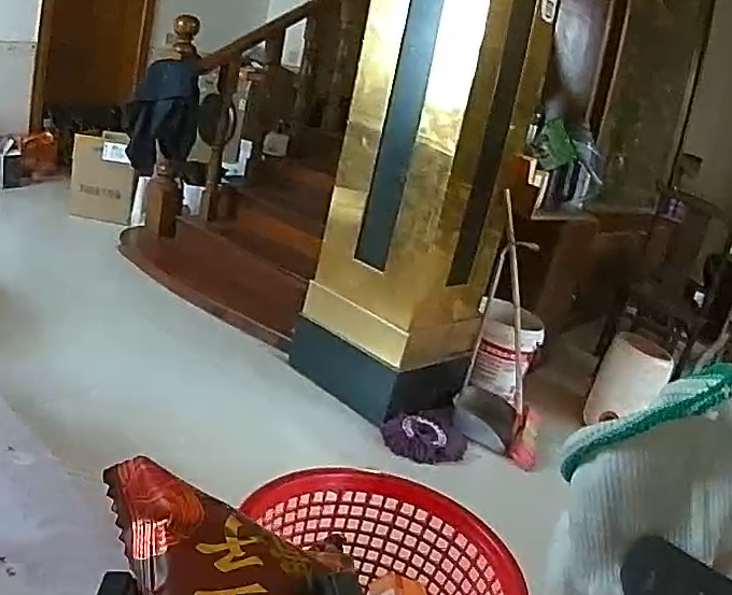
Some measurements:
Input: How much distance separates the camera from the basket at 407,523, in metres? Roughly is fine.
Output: 0.50
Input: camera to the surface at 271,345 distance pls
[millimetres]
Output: 2546
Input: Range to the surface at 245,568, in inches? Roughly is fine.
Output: 4
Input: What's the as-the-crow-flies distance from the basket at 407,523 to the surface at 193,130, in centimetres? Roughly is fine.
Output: 282
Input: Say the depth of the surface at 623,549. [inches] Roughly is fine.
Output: 6
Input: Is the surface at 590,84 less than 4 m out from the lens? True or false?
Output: true
